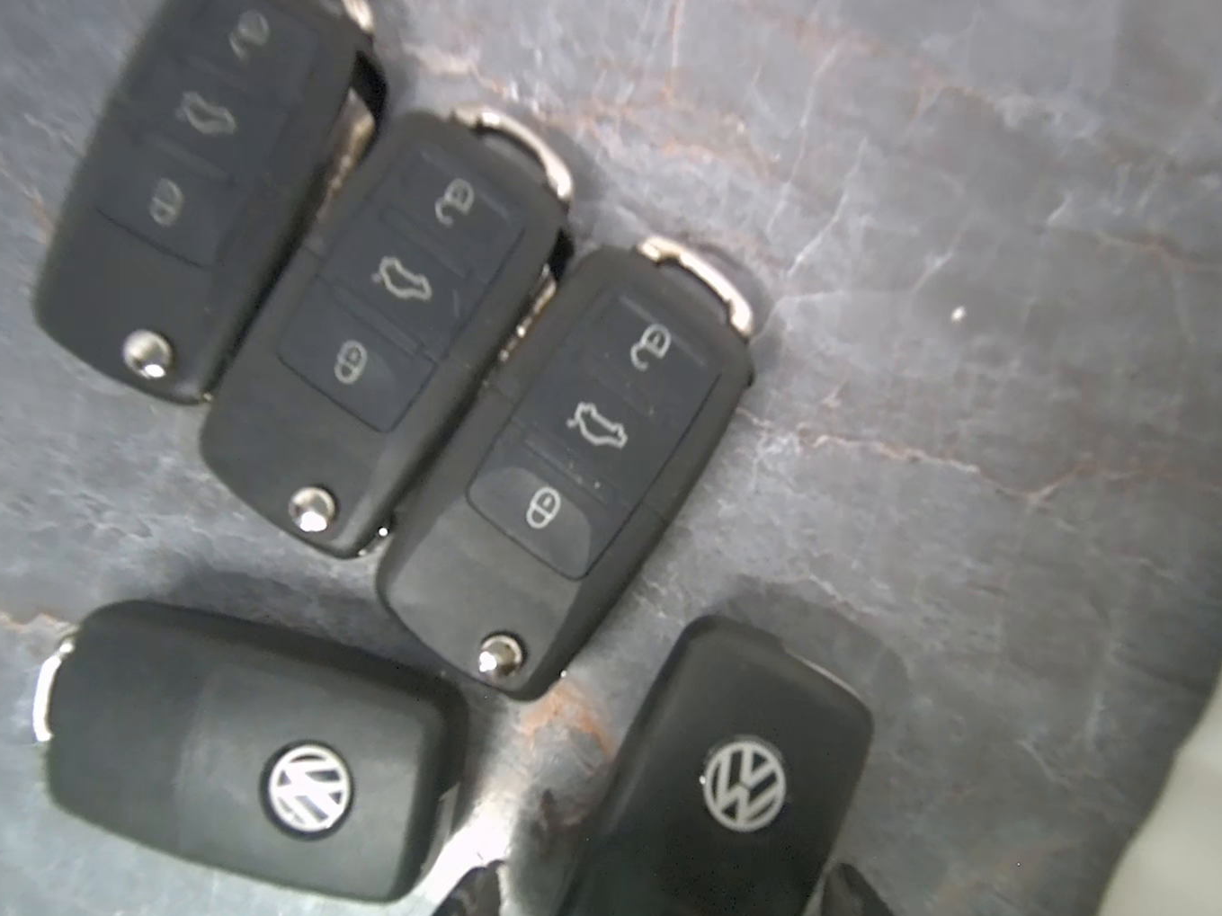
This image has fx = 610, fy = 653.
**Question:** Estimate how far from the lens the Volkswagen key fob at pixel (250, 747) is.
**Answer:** about 8.9 cm

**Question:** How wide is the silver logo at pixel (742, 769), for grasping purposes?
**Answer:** about 1.2 cm

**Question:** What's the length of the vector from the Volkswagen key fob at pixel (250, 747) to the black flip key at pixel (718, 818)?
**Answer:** about 6.9 cm

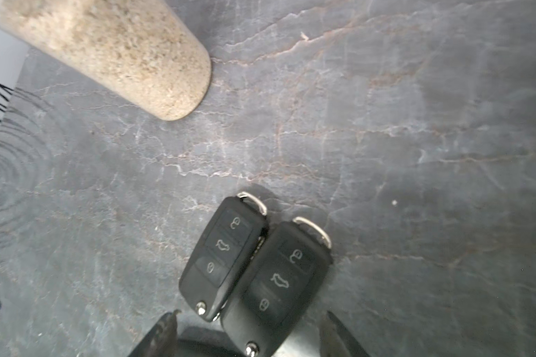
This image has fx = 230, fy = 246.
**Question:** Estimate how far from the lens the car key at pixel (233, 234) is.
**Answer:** about 12.7 cm

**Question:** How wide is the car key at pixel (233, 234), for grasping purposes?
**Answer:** about 3.1 cm

